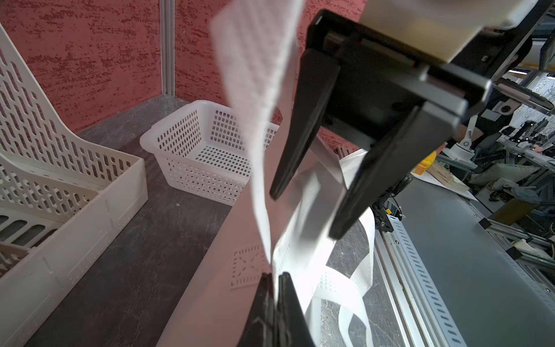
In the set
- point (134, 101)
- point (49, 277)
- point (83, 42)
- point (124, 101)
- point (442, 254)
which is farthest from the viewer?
point (134, 101)

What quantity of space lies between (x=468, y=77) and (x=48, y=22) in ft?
2.014

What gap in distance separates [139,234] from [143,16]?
59.7cm

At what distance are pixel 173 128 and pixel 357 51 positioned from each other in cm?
40.1

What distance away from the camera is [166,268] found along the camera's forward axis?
288 mm

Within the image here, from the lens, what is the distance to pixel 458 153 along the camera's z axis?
1.197 metres

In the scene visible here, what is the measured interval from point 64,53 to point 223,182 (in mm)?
417

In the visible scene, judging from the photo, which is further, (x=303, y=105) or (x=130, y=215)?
(x=130, y=215)

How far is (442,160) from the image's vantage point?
1.167 m

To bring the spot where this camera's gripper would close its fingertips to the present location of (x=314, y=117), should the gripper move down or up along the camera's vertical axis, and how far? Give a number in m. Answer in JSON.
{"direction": "up", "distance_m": 0.078}

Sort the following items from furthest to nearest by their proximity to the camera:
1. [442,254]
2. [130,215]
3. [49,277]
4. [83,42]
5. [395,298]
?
[442,254], [83,42], [395,298], [130,215], [49,277]

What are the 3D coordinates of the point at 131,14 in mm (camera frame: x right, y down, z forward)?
(-387, -398, 525)

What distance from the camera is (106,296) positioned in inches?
9.60

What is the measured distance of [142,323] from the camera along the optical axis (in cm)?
23.5

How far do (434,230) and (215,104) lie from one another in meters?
0.717

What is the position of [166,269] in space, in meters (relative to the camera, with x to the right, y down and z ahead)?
(-0.161, 0.134, 0.288)

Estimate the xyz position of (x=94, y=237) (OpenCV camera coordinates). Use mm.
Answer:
(-235, 80, 253)

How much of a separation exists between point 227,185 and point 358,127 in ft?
0.881

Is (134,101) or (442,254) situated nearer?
(442,254)

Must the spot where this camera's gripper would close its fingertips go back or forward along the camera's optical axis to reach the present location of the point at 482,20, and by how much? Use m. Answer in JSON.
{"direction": "back", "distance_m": 0.031}

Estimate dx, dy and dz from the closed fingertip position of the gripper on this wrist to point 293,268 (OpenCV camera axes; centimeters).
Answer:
(1.0, -0.2, 1.0)

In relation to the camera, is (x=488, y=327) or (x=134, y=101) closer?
(x=488, y=327)

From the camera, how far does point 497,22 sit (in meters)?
0.062

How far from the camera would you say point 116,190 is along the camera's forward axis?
271 mm

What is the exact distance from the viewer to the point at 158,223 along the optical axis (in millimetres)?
337

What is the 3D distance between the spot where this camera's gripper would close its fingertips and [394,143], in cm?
8.8

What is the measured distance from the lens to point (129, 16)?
0.522 m
